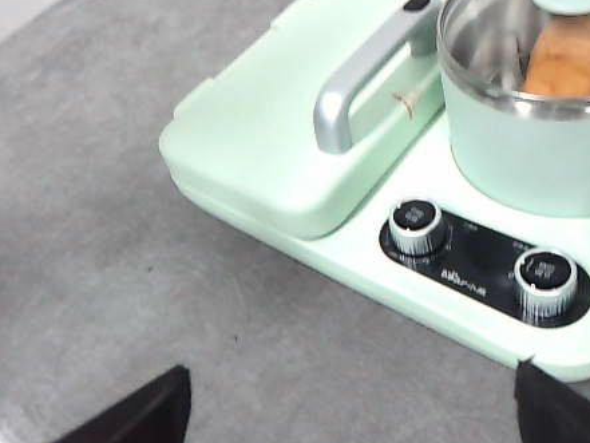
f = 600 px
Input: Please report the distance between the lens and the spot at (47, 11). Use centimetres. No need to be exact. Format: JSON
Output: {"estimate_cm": 88}
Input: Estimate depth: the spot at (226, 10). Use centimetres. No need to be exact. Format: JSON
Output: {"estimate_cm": 75}
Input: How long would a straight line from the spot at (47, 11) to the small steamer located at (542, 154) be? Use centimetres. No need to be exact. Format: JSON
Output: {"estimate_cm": 77}
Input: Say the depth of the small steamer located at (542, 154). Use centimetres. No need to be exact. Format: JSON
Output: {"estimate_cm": 32}
